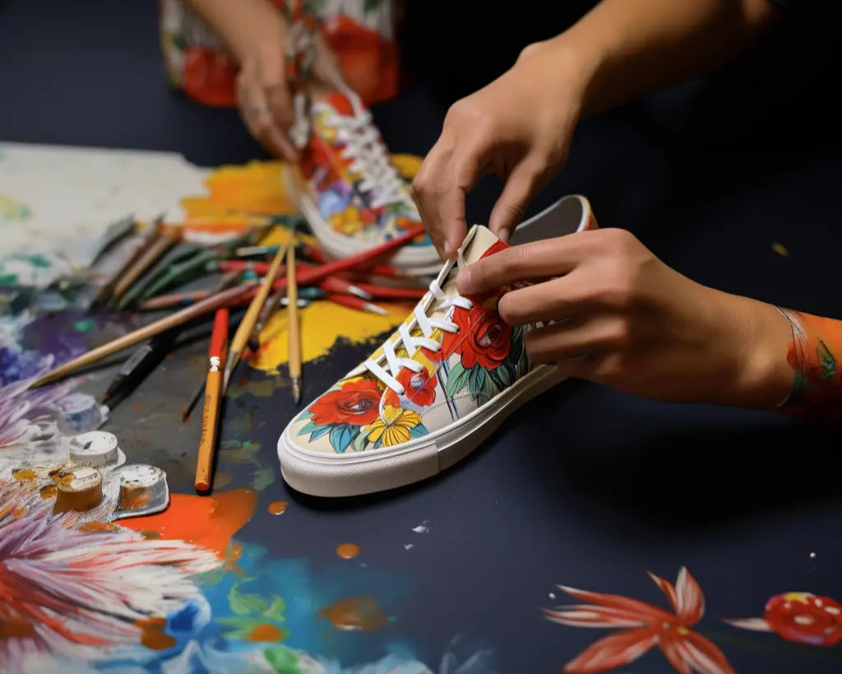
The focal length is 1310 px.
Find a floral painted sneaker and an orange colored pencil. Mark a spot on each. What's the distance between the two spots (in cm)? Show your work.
Floral painted sneaker: pixel (424, 383), depth ≈ 78.3 cm
Orange colored pencil: pixel (211, 402), depth ≈ 81.4 cm
Offset in the image plane ≈ 13.2 cm
Depth offset = 81.4 − 78.3 = 3.1 cm
Distance = √(offset in the image plane² + depth offset²) = √(13.2² + 3.1²) = 13.6 cm
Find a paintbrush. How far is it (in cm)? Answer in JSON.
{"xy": [145, 333], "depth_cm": 87.3}
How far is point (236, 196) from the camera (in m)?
1.073
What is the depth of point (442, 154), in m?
0.801
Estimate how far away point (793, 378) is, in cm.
76.2
